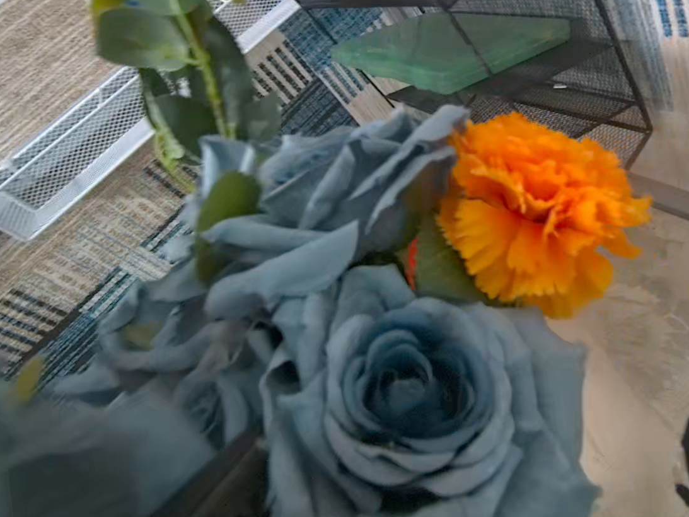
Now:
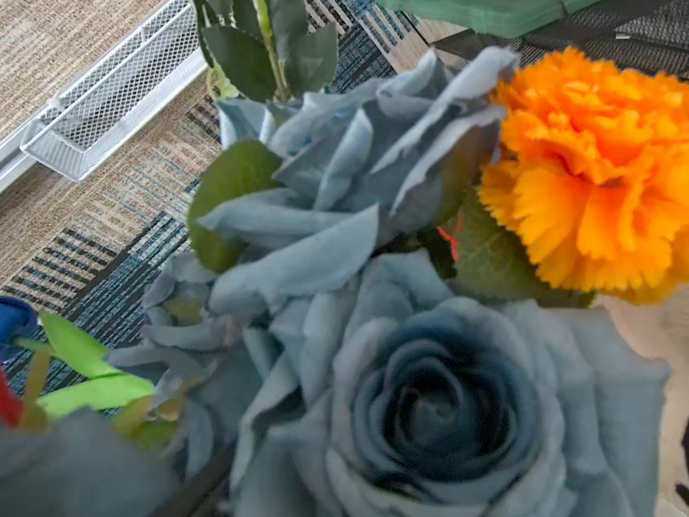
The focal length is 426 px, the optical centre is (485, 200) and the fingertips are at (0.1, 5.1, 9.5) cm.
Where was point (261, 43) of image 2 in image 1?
[210, 110]
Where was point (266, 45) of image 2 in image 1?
[215, 112]
